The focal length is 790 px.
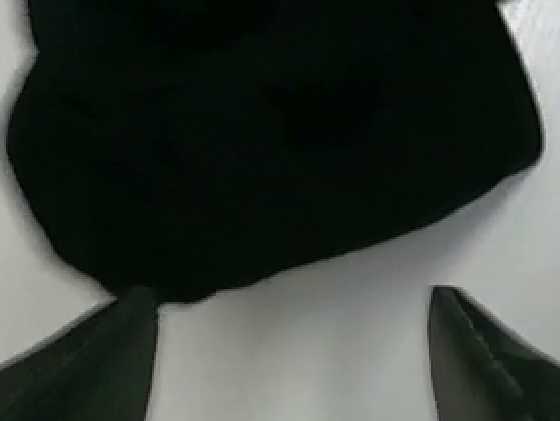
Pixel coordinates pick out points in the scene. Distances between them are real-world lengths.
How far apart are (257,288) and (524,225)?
10.8cm

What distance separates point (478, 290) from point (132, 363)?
0.194m

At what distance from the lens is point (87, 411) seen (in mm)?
106

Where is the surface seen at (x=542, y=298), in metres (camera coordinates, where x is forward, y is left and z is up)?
(0.291, -0.099, -0.033)

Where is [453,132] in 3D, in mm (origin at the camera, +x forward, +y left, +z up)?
(269, -60, 27)

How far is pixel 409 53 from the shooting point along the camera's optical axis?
0.867 feet

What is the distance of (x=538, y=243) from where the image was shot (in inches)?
11.47

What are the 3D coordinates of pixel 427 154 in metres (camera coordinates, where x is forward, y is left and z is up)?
(0.264, -0.050, 0.019)

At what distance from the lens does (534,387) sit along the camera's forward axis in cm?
9.2

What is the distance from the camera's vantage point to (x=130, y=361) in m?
0.131

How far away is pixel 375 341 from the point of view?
0.309m

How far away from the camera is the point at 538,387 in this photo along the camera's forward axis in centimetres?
9.2

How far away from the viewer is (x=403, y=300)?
30.6 cm

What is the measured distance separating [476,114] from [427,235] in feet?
0.174

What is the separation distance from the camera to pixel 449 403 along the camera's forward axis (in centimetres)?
12.5

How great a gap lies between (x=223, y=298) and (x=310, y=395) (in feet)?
0.173
